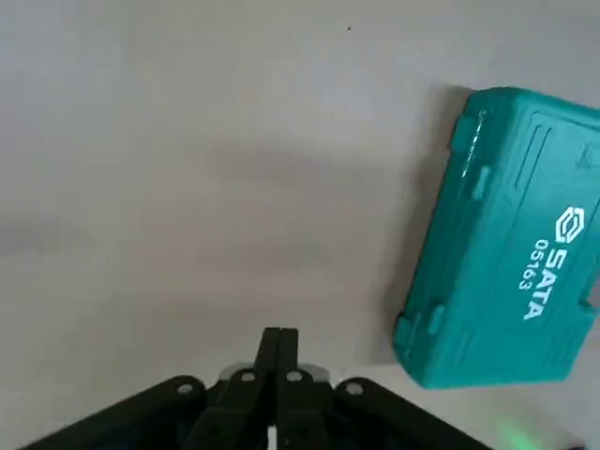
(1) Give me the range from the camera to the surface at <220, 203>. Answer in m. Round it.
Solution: Approx. 0.34m.
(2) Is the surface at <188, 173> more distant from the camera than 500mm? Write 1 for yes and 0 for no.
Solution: 0
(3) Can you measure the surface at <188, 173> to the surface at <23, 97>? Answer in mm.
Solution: Approx. 128mm.
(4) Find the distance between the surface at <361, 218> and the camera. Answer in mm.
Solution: Approx. 394mm.
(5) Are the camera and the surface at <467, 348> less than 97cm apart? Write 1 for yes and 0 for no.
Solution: 1
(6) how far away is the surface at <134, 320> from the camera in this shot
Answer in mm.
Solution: Approx. 350mm.
